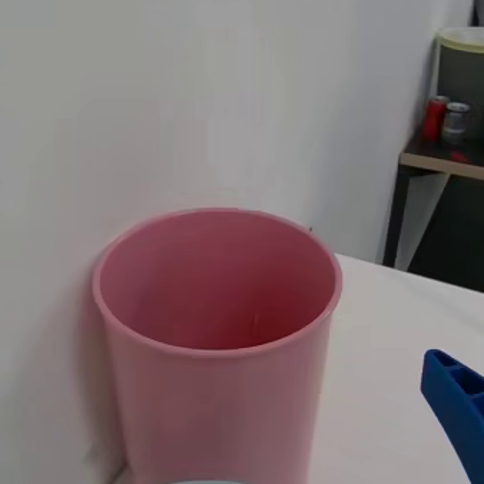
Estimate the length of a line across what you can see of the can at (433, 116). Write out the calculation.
Real size ≈ 11.3 cm
Opposite edges: (427, 141), (439, 97)
Apparent size = √((439 - 427)² + (141 - 97)²) = 46 px
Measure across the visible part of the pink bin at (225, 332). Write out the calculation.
Real size ≈ 13.9 cm
Opposite edges: (110, 344), (324, 356)
Apparent size = √((324 - 110)² + (356 - 344)²) = 214 px
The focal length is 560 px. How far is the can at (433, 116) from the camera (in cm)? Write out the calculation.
Distance from the camera = focal length · real size / apparent size = 560 · 11.3 / 46 = 137.6 cm
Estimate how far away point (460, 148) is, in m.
1.380
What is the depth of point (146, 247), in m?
0.438
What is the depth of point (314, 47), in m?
0.682
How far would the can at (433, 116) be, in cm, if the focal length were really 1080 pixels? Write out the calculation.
Distance from the camera = focal length · real size / apparent size = 1080 · 11.3 / 46 = 265.3 cm
